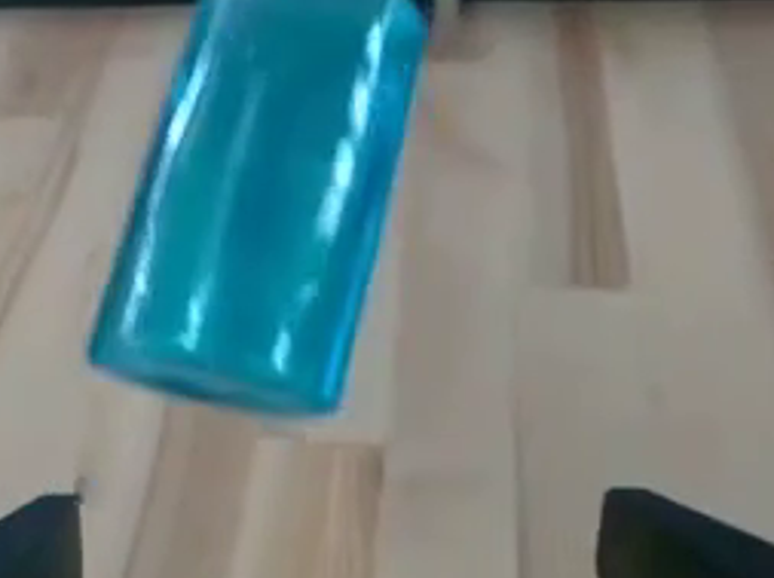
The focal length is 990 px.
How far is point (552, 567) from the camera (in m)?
0.305
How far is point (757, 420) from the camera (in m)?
0.333
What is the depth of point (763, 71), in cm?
46.3
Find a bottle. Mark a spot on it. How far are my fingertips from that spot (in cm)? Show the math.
Where the fingertips would meet: at (355, 528), depth ≈ 11.0 cm
Bottle: at (227, 325), depth ≈ 12.9 cm
Forward = object depth - fingertip depth = 12.9 - 11.0 = 1.9 cm
Right of the fingertips ≈ -1.5 cm
Down from the fingertips ≈ -2.3 cm
Total distance = √(forward² + right² + down²) = √(1.9² + (-1.5)² + (-2.3)²) = 3.3 cm
